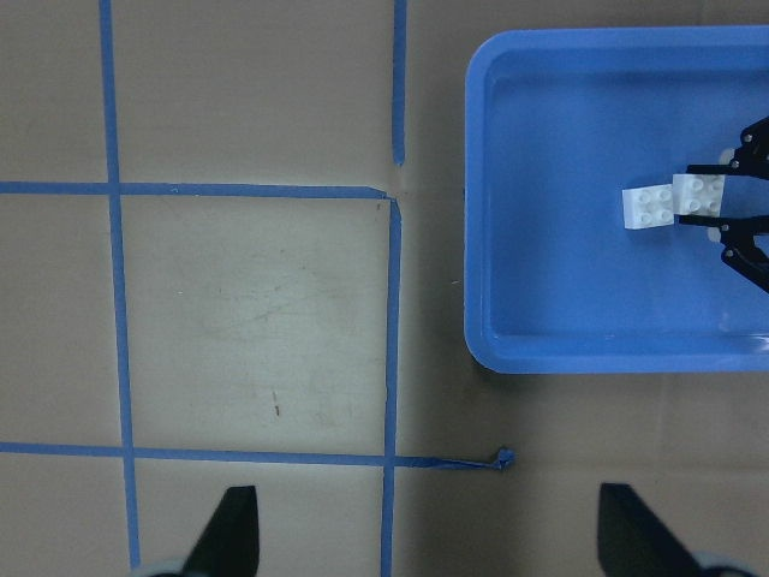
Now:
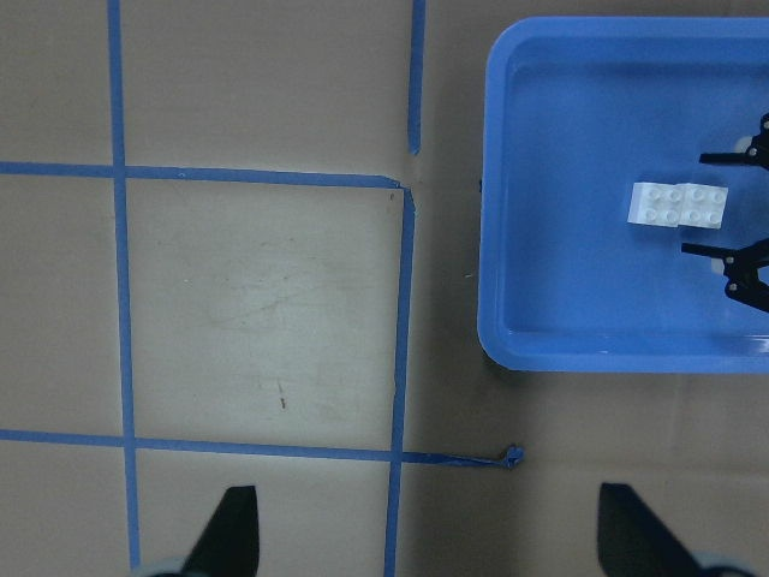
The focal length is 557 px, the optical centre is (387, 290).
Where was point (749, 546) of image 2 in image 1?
[741, 544]
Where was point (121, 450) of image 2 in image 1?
[121, 460]
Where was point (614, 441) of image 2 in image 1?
[604, 442]
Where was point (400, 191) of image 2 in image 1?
[387, 201]
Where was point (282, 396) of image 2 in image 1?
[277, 403]
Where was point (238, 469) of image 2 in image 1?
[235, 476]
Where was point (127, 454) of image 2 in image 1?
[127, 464]
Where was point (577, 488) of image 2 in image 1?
[568, 489]
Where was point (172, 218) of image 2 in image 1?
[166, 232]
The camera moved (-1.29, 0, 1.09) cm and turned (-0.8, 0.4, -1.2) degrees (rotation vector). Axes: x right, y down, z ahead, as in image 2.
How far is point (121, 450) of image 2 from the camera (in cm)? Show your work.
Match in image 1: (121, 460)
Lens distortion: small
Corrected for the turn = (121, 460) rotated by (0.8, -0.4, 1.2) degrees = (114, 446)
Shift in x = 114 - 121 = -7 px, too small to triangulate
Estimated depth: about 50.6 cm
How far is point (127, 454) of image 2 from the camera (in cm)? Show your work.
Match in image 1: (127, 464)
Lens distortion: small
Corrected for the turn = (127, 464) rotated by (0.8, -0.4, 1.2) degrees = (120, 451)
Shift in x = 120 - 127 = -7 px, too small to triangulate
Estimated depth: about 50.7 cm
